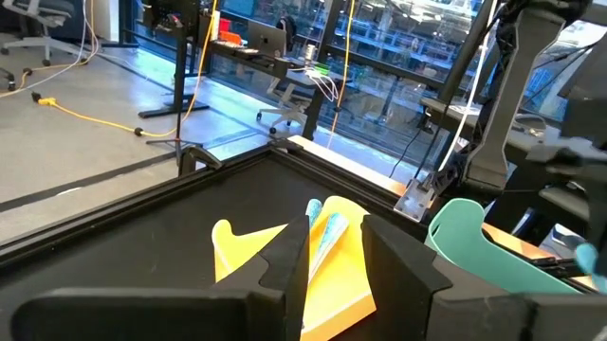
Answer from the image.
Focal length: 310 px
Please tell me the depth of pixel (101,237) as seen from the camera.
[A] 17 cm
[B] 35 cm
B
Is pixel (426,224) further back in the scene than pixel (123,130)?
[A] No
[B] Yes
A
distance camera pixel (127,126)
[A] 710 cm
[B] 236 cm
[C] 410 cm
B
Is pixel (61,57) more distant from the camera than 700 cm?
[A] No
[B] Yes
A
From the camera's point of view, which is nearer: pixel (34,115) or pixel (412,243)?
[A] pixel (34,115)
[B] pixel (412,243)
B
